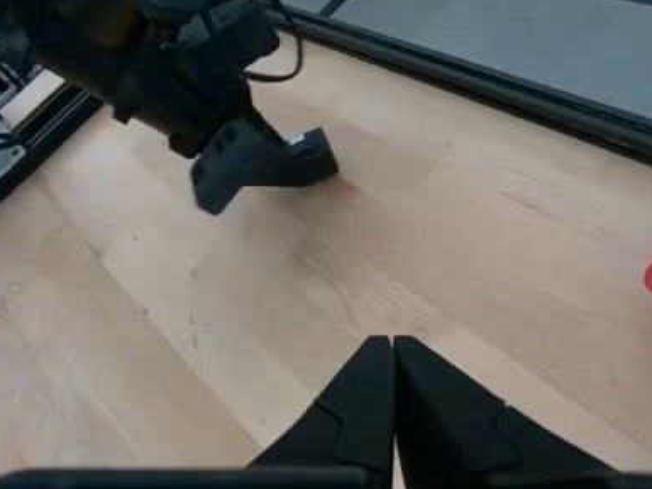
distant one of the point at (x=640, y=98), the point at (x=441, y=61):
point at (x=640, y=98)
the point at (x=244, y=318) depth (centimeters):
40.8
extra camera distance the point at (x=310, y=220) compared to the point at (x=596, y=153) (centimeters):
6.7
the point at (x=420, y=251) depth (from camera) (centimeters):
38.1
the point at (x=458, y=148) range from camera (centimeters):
41.8
